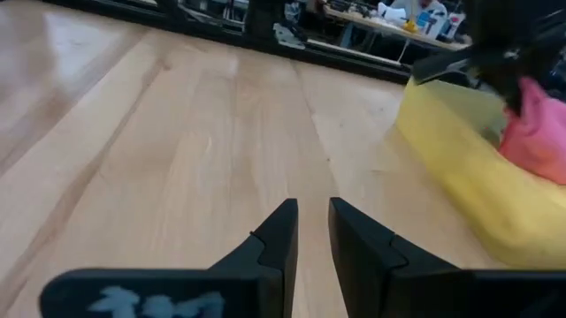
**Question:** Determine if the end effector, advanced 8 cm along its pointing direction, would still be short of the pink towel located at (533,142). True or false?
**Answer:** true

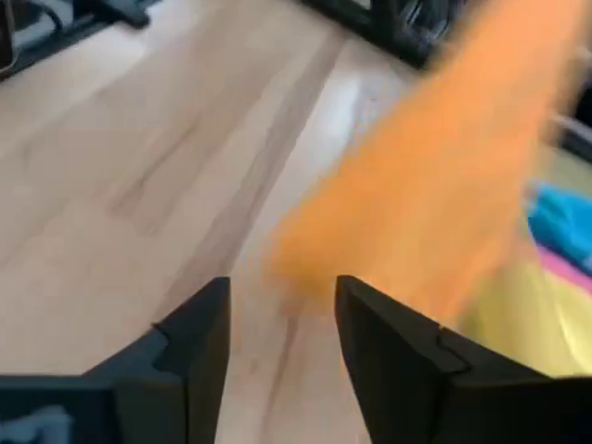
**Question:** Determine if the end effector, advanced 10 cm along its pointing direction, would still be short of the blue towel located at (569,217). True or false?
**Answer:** true

